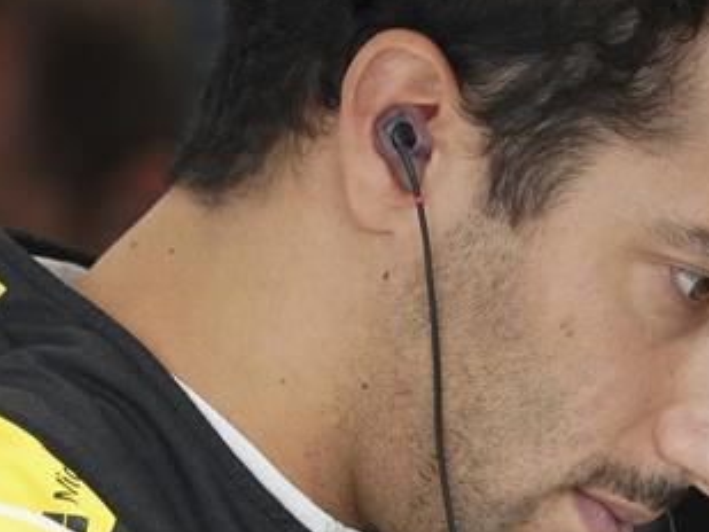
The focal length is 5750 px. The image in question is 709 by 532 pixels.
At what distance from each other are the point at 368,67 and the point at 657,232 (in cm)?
24

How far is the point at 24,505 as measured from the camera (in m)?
3.67

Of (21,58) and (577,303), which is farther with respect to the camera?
(21,58)

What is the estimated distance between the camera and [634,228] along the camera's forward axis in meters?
4.07

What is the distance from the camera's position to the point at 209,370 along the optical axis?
407cm

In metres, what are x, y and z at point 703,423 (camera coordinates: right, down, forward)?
(0.25, 0.11, 4.19)

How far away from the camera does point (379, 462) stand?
4146mm

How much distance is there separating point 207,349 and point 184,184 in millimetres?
286

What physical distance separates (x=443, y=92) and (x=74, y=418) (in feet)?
1.37

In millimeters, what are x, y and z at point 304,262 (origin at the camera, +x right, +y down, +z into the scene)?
(-36, -2, 4146)

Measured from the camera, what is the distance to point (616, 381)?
414 centimetres

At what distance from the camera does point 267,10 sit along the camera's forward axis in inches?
175

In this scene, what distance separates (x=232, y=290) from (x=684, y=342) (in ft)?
1.10

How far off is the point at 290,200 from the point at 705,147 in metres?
0.33

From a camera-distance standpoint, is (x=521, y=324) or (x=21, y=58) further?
(x=21, y=58)

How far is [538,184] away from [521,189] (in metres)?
0.01

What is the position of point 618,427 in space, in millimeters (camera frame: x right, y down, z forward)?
(191, 117, 4158)

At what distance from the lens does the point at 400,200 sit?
4102 millimetres

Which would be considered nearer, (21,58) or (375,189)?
(375,189)

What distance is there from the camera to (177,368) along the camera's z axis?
4.07m

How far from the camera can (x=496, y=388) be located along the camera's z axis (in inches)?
162
